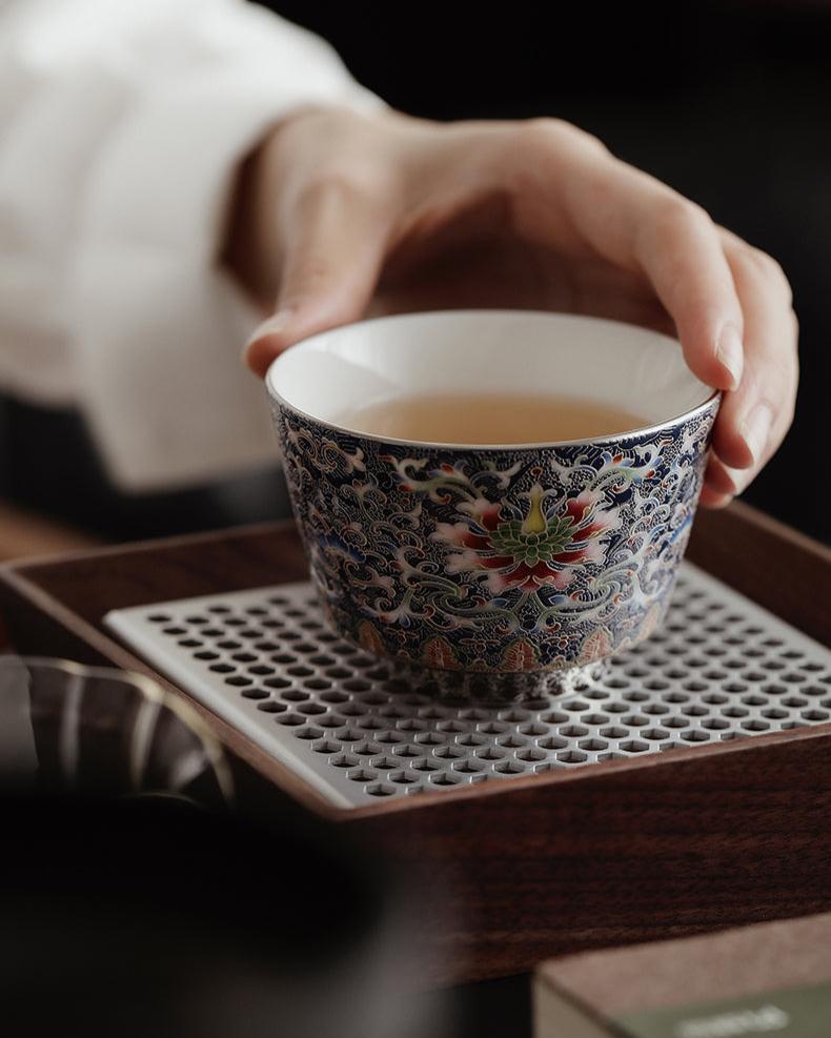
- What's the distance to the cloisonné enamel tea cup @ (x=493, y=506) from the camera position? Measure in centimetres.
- Roughly 39.9 cm.
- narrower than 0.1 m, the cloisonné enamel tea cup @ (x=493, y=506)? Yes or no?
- Yes.
